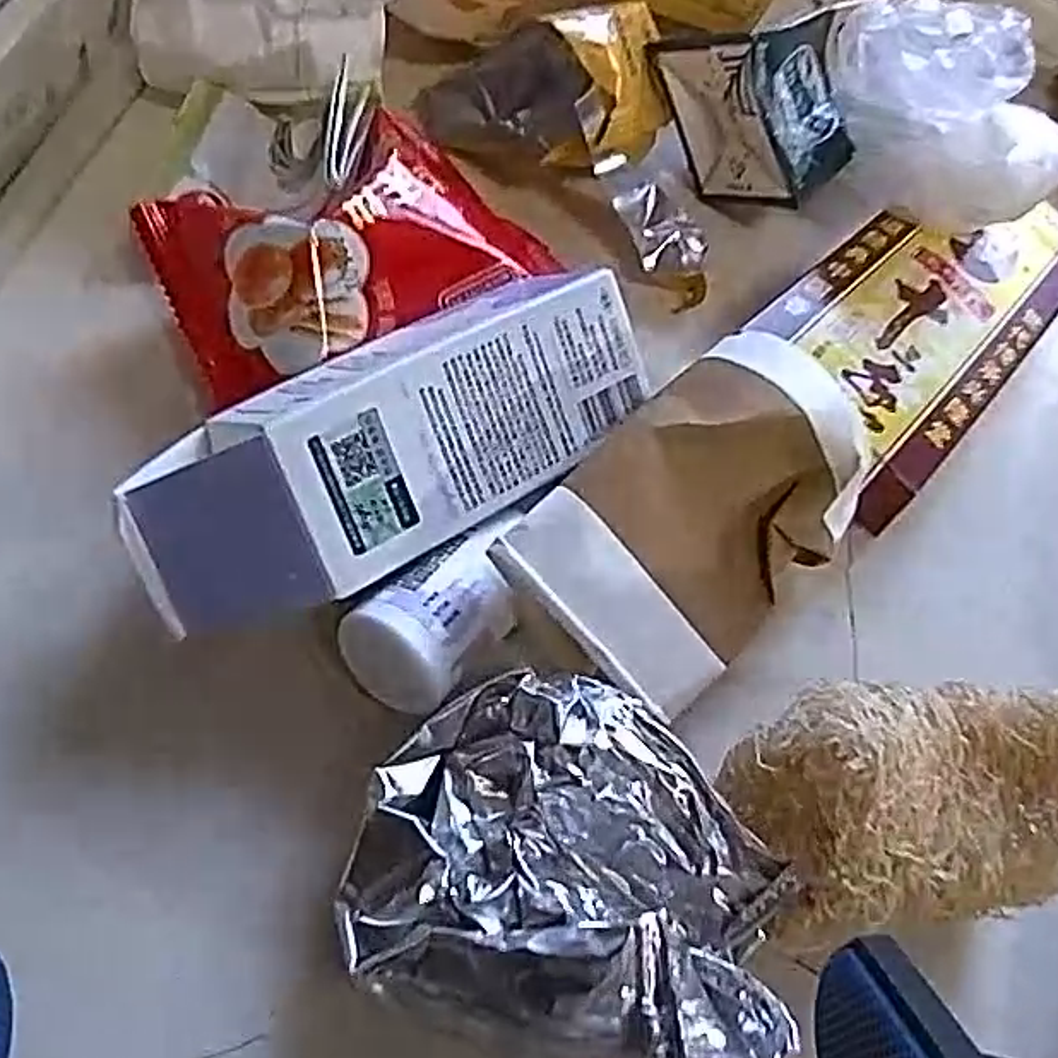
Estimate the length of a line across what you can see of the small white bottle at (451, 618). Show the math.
True span ≈ 2.0 cm
Edge pixels: (413, 566), (475, 651)
Span in pixels = sqrt((475 - 413)^2 + (651 - 566)^2) = 105 px
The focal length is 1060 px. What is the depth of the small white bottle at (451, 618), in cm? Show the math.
Distance = focal length * true span / span in pixels = 1060 * 2.0 / 105 = 20.2 cm
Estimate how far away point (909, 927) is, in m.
0.210
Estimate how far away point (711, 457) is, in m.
0.200
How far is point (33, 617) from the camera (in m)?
0.219
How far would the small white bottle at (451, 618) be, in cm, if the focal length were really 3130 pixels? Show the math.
Distance = focal length * true span / span in pixels = 3130 * 2.0 / 105 = 59.6 cm
